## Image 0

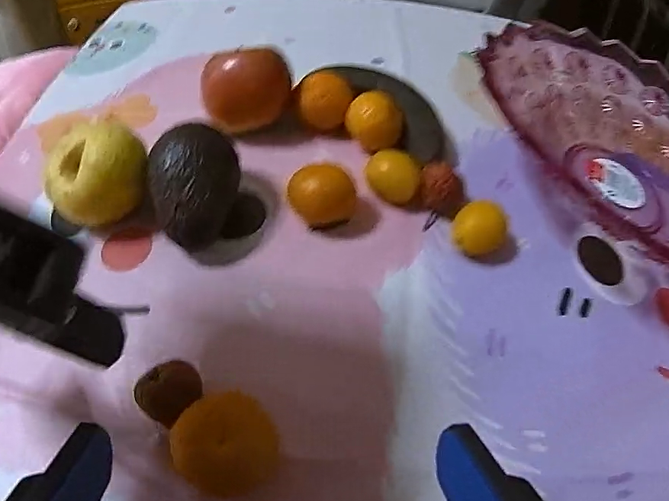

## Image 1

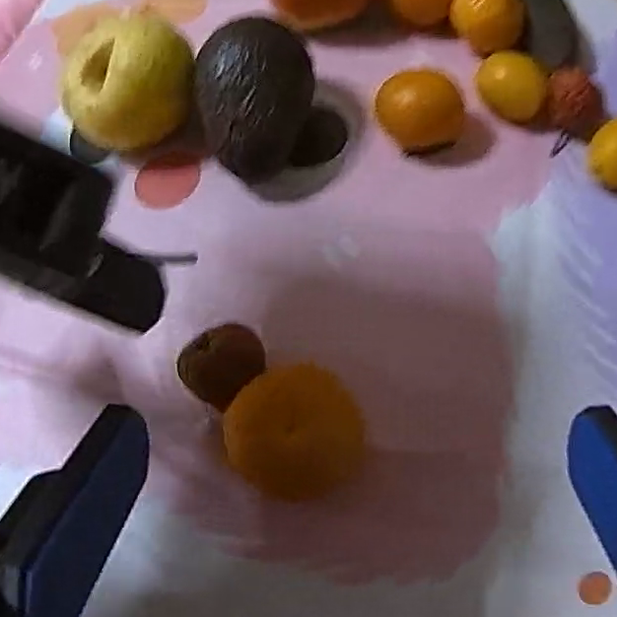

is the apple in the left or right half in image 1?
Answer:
left
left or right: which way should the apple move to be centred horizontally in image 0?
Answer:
right
